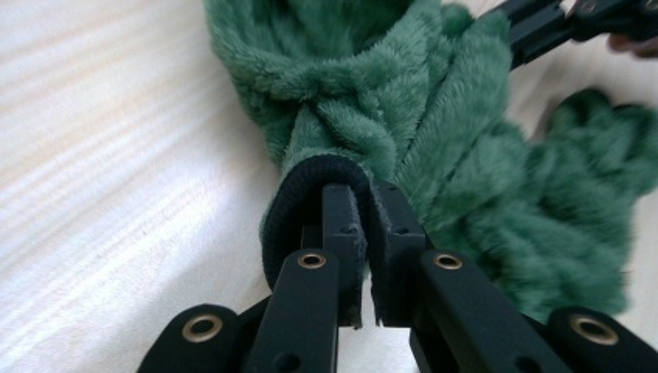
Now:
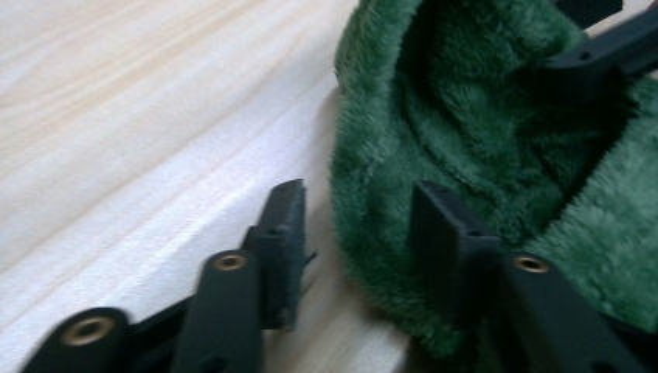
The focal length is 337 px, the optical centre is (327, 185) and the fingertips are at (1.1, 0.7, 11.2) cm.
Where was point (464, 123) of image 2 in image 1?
[306, 23]
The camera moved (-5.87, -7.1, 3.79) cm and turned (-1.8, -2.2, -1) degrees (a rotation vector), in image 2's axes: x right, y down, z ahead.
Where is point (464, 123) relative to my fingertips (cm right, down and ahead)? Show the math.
Same point in image 1: (306, 23)
Lens distortion: small
With the camera's turn undone = (306, 23) rotated by (1.8, 2.2, 1) degrees = (322, 10)
Parallax in x = 322 - 464 = -142 px
Pixels from centre = 322 - 327 = -5 px
Depth = (focal length * move right - pixels from centre * move ahead) / parallax = (337 * (-5.87) - (-5) * 3.79) / (-142) = (-1978.19 - (-18.95)) / (-142) = -1959.24 / (-142) = 13.8 cm
Right of the camera = (x - centre x) * depth / focal length = (464 - 327) * 13.8 / 337 = 5.6 cm
Down from the camera = (y - centre y) * depth / focal length = (123 - 185) * 13.8 / 337 = -2.5 cm
Offset = (right, down, depth) - fingertips = (5.6, -2.5, 13.8) - (1.1, 0.7, 11.2) = (4.5, -3.2, 2.6) cm
Between the fingers? no
